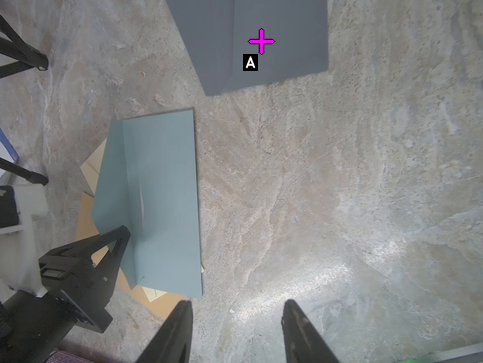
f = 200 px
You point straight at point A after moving 2.5 cm right and 12.4 cm up.
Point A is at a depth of 20.8 cm.
